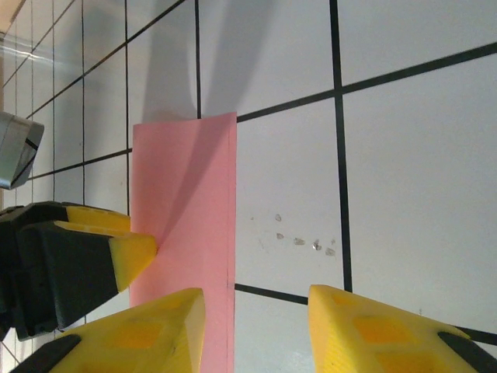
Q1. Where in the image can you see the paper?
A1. (182, 202)

